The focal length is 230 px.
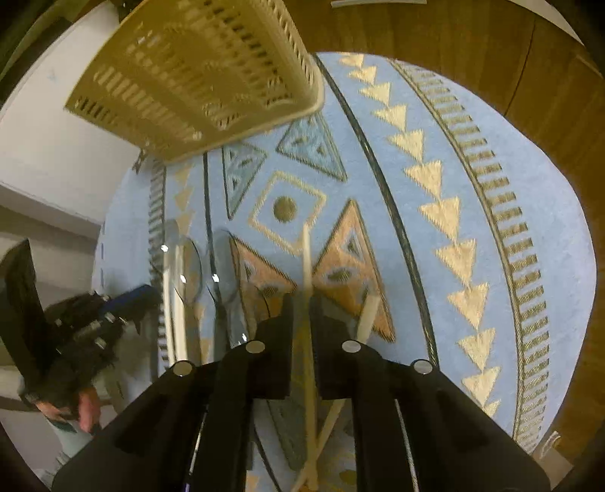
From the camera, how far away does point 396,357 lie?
0.116 metres

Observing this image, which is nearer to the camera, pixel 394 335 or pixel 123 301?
pixel 394 335

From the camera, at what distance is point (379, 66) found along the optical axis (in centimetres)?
15.2

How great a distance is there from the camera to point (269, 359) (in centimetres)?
7.8

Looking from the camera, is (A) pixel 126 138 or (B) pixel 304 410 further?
(A) pixel 126 138

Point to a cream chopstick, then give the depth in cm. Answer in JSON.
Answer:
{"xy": [307, 257], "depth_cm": 14.6}

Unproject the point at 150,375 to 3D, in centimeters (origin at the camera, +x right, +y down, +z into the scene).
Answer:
(-16.1, 13.7, 18.2)

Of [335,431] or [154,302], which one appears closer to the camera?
[335,431]

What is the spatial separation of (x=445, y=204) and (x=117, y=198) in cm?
39.3

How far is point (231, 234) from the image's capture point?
16.9 cm

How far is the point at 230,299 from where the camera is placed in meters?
0.160

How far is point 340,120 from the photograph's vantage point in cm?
15.5

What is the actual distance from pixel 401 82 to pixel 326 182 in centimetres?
11.4

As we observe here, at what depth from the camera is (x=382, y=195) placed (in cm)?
13.6

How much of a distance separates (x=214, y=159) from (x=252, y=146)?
0.135ft

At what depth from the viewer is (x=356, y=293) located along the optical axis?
0.131 meters

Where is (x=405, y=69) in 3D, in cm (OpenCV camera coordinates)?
(9.0, -15.4, 14.3)

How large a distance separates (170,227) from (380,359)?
0.206 m
